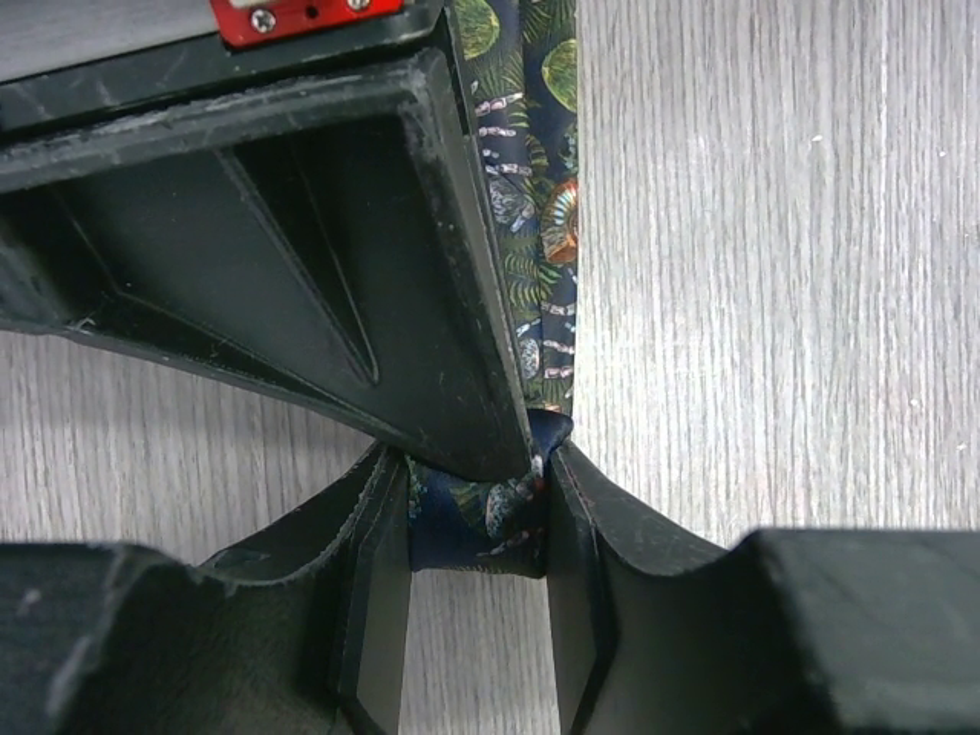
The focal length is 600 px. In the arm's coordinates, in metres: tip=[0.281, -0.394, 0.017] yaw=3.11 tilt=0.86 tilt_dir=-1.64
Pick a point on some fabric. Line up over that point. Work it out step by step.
Fabric: at (484, 527)
Spot straight below the gripper: (477, 442)
Gap right in the image ≈ 0.000 m
Gap up in the image ≈ -0.013 m
Image right, in the arm's axes = (cos(yaw), sin(yaw)) = (cos(3.11), sin(3.11)) = (-1.000, 0.032)
Image up, in the arm's axes = (-sin(yaw), cos(yaw)) = (-0.032, -1.000)
Move = gap right * image right + gap up * image up = 0.000 * (-1.000, 0.032) + (-0.013) * (-0.032, -1.000) = (0.000, 0.013) m
New position = tip + move = (0.281, -0.394) + (0.000, 0.013) = (0.281, -0.381) m
Length of the move = sqrt(0.000^2 + 0.013^2) = 0.013 m
Lined up before the move (within 0.02 m)? 0.013 < 0.02, so yes
